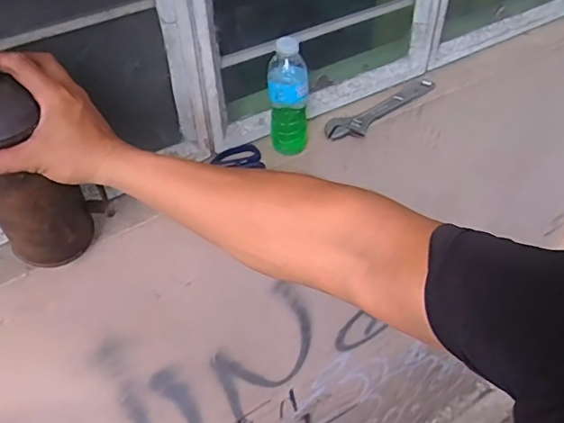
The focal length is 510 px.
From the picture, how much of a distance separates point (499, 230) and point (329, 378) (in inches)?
32.66

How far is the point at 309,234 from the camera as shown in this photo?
16.66 inches

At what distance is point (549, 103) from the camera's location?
134.1cm

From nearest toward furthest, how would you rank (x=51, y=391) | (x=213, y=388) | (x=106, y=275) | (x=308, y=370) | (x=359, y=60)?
(x=106, y=275)
(x=51, y=391)
(x=359, y=60)
(x=213, y=388)
(x=308, y=370)

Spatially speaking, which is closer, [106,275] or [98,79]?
[98,79]

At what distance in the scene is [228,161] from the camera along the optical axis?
799 millimetres

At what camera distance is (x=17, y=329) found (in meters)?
0.727

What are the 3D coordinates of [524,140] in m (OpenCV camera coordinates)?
(0.689, -0.201, 1.455)

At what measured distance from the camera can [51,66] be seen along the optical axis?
1.616ft

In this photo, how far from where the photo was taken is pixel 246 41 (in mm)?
838

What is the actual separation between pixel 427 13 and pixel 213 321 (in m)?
0.691

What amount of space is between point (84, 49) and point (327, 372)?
3.793ft

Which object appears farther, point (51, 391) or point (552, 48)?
point (552, 48)

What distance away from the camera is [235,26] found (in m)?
0.756

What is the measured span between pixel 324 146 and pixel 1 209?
1.615 feet

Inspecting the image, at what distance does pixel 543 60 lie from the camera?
1153 mm

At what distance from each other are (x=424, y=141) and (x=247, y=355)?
60.5 centimetres

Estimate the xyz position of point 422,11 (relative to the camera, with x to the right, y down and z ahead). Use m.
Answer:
(0.245, -0.351, 0.896)

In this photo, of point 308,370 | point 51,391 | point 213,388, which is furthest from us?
point 308,370

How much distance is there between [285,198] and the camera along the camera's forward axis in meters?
0.435

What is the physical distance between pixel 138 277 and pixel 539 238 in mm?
1591

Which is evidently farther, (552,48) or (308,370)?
(308,370)

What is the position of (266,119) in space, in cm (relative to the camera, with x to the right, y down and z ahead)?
(-2.6, -15.2, 84.1)
